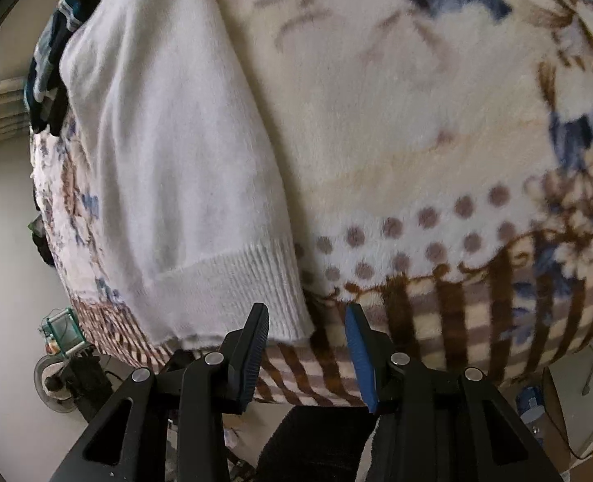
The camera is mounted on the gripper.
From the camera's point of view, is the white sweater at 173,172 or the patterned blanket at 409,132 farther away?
the white sweater
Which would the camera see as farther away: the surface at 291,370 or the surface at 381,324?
the surface at 291,370
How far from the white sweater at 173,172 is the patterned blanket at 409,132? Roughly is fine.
approx. 19 centimeters
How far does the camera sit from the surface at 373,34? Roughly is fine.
approx. 11 centimeters
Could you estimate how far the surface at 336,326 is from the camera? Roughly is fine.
approx. 19 centimeters
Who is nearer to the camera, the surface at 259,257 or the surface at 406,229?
the surface at 406,229
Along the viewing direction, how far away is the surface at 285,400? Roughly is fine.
approx. 27 centimeters
